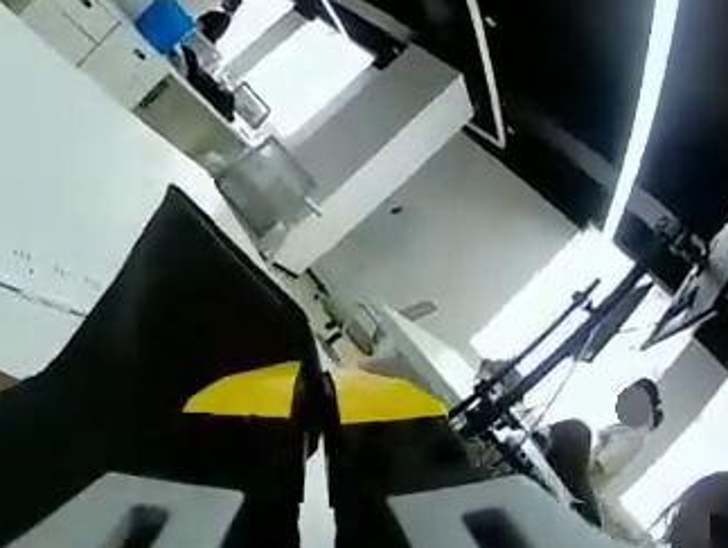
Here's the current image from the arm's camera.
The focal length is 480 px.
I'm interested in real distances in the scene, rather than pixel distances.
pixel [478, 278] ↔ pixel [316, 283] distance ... 1.75 metres.
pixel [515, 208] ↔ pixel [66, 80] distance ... 4.88 metres.
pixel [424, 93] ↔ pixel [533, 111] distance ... 1.06 metres.
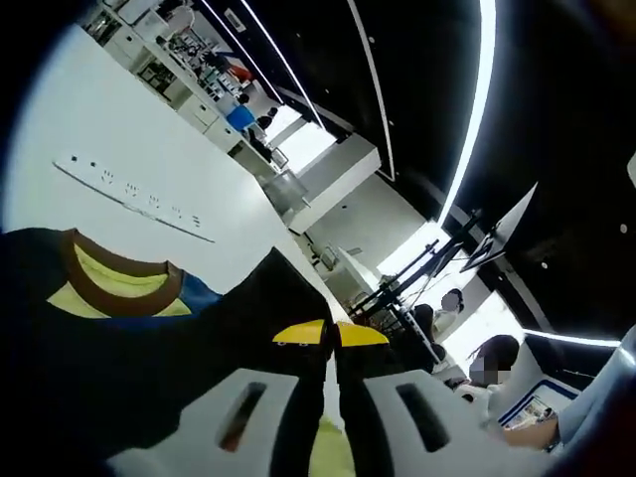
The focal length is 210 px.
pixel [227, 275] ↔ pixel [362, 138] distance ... 4.65 metres.
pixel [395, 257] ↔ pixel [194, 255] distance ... 4.69 metres.
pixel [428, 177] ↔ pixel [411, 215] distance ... 1.34 metres.
